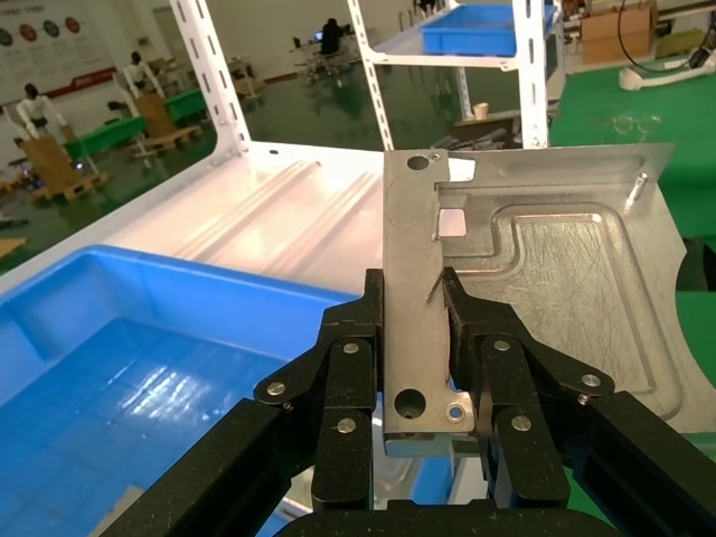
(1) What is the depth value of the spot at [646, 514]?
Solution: It's about 8.7 cm away.
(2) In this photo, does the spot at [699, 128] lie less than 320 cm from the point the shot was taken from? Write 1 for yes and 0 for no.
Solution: 1
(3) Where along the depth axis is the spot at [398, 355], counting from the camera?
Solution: Its depth is about 14.6 cm.
